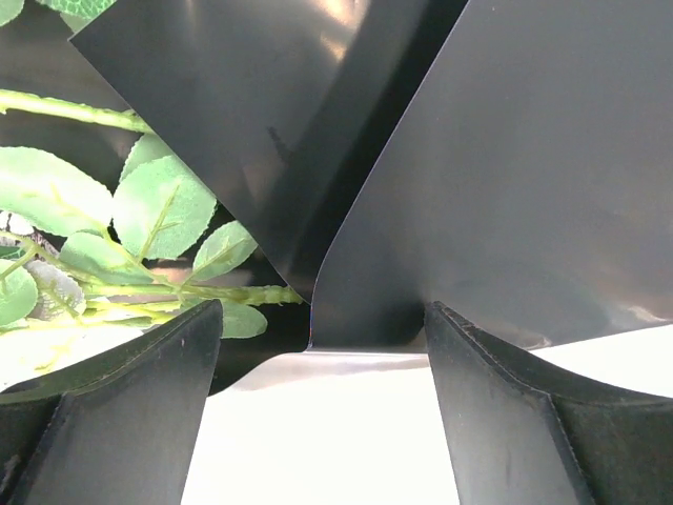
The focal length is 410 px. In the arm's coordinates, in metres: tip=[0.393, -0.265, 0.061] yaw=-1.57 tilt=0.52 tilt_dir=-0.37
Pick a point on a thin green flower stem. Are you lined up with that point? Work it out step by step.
Thin green flower stem: pixel (17, 102)
Spot straight below the gripper: (320, 305)
Gap right in the image ≈ -0.087 m
Gap up in the image ≈ 0.071 m
Image right, in the arm's axes = (cos(yaw), sin(yaw)) = (cos(-1.57), sin(-1.57)) = (0.001, -1.000)
Image up, in the arm's axes = (-sin(yaw), cos(yaw)) = (1.000, 0.001)
Move = gap right × image right + gap up × image up = -0.087 × (0.001, -1.000) + 0.071 × (1.000, 0.001) = (0.071, 0.087) m
Goal = tip + move = (0.393, -0.265) + (0.071, 0.087) = (0.464, -0.178) m
Length of the move = √(0.071² + 0.087²) = 0.112 m
Lined up (within 0.02 m)? 0.112 ≥ 0.02, so no
